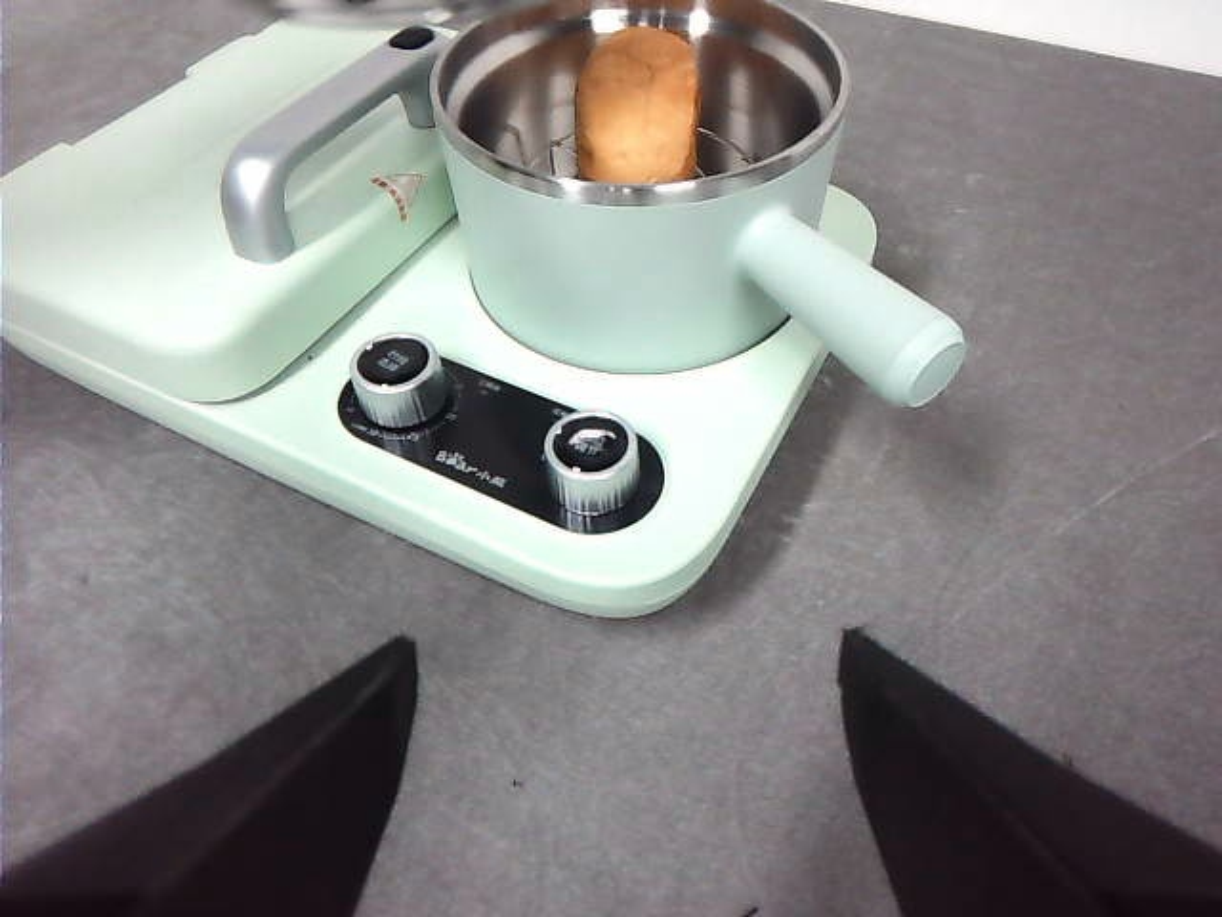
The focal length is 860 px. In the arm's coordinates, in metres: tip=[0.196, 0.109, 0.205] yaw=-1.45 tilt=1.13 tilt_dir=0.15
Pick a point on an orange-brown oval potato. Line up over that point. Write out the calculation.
Orange-brown oval potato: at (634, 106)
Spot straight below the gripper: below the image
Error right in the image ≈ -0.001 m
Error up in the image ≈ 0.253 m
Image right, in the arm's axes = (cos(yaw), sin(yaw)) = (cos(-1.45), sin(-1.45)) = (0.121, -0.993)
Image up, in the arm's axes = (-sin(yaw), cos(yaw)) = (0.993, 0.121)
Move = error right × image right + error up × image up = -0.001 × (0.121, -0.993) + 0.253 × (0.993, 0.121) = (0.251, 0.032) m
Goal = tip + move = (0.196, 0.109) + (0.251, 0.032) = (0.447, 0.141) m
Distance to move = √(0.251² + 0.032²) = 0.253 m
Lined up before moving (within 0.02 m)? 0.253 ≥ 0.02, so no
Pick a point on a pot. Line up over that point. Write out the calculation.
Pot: at (640, 251)
Spot straight below the gripper: below the image
Error right in the image ≈ 0.000 m
Error up in the image ≈ 0.195 m
Image right, in the arm's axes = (cos(yaw), sin(yaw)) = (cos(-1.45), sin(-1.45)) = (0.121, -0.993)
Image up, in the arm's axes = (-sin(yaw), cos(yaw)) = (0.993, 0.121)
Move = error right × image right + error up × image up = 0.000 × (0.121, -0.993) + 0.195 × (0.993, 0.121) = (0.194, 0.024) m
Goal = tip + move = (0.196, 0.109) + (0.194, 0.024) = (0.390, 0.133) m
Distance to move = √(0.194² + 0.024²) = 0.195 m
Lined up before moving (within 0.02 m)? 0.195 ≥ 0.02, so no
